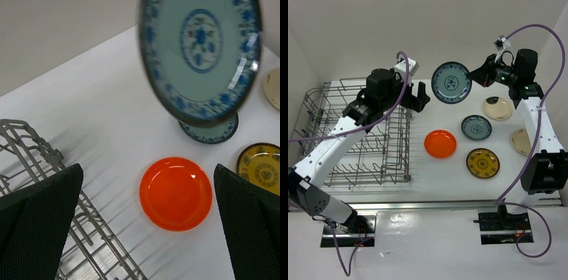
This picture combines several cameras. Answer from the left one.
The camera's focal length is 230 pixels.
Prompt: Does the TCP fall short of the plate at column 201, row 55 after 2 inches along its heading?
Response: yes

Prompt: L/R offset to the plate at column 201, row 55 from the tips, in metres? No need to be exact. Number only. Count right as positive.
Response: 0.05

